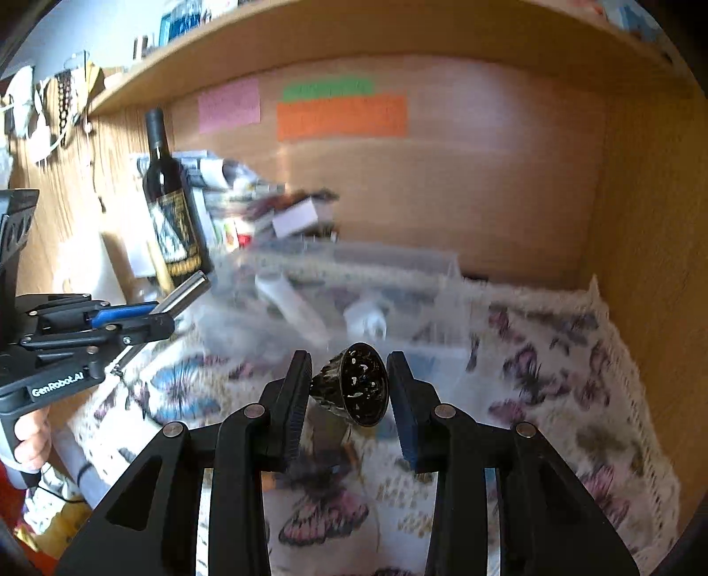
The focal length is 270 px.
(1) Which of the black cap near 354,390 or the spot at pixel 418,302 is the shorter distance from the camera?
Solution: Going with the black cap near 354,390.
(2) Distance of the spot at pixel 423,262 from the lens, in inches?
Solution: Estimated at 12.2 inches.
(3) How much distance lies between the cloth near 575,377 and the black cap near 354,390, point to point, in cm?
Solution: Somewhere around 26.8 centimeters.
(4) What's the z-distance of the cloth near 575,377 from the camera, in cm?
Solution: Approximately 20.9 centimeters.
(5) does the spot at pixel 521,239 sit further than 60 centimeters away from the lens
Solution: no
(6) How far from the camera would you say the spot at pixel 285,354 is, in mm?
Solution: Looks like 268 millimeters.
